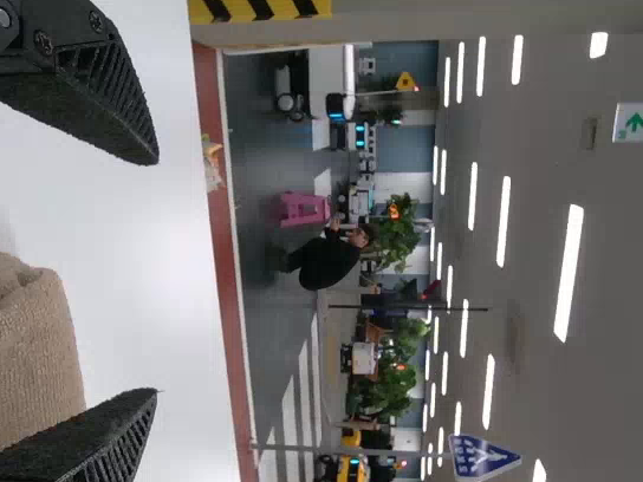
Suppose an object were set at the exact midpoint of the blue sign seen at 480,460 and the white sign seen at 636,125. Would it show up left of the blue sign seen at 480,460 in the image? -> No
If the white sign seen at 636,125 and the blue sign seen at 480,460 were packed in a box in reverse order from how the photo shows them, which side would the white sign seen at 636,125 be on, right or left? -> Left
